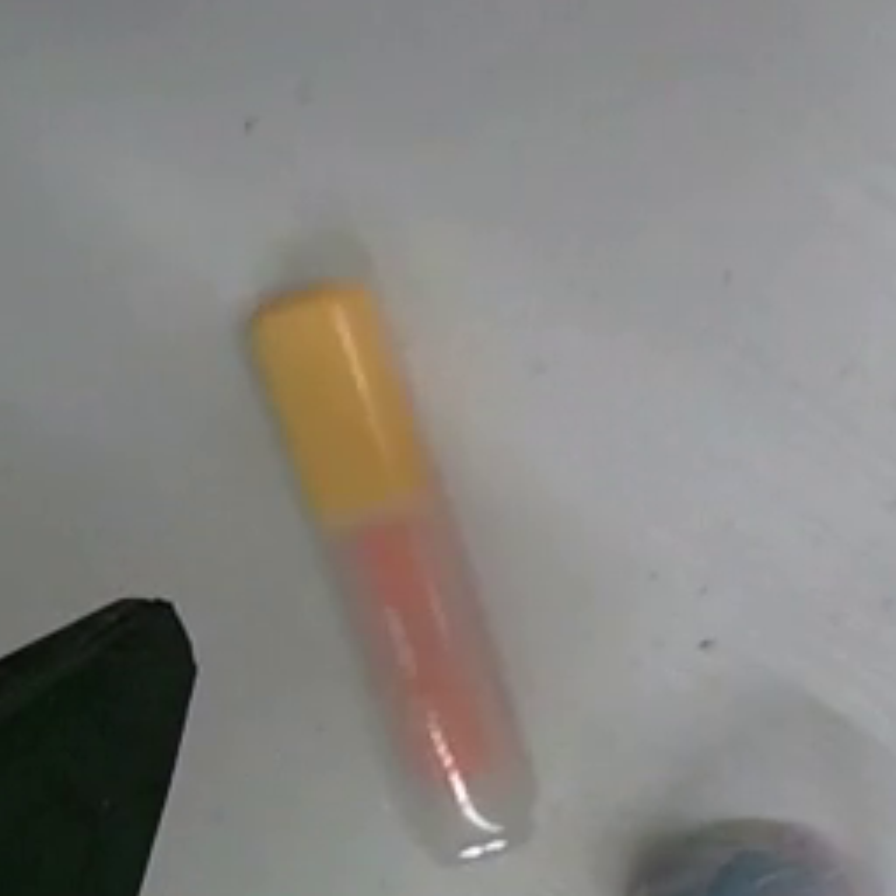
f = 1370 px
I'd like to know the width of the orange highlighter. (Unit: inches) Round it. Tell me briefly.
Maybe 1 inch.
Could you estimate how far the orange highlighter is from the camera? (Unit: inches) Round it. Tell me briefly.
Roughly 10 inches from the viewpoint.
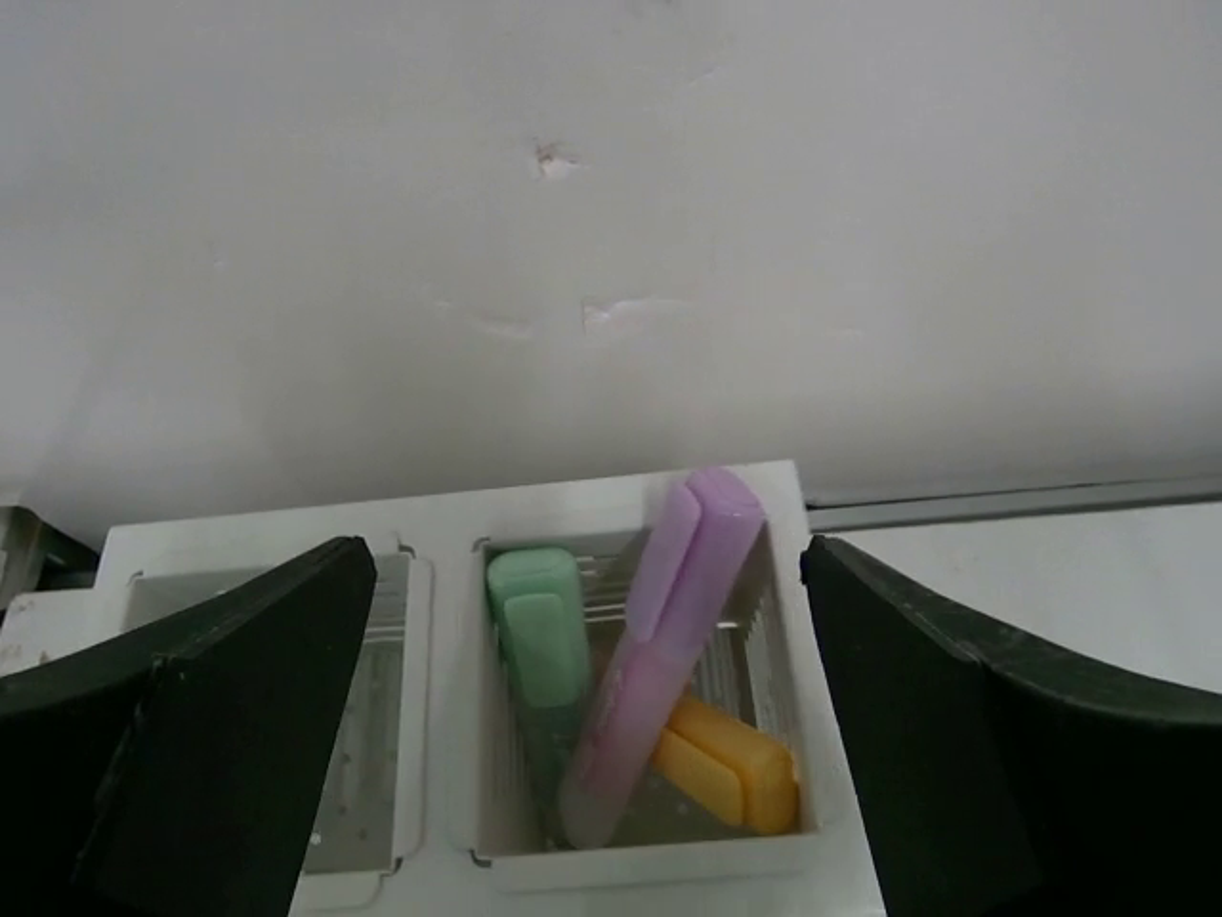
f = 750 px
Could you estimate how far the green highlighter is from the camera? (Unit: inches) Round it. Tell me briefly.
Roughly 7 inches from the viewpoint.
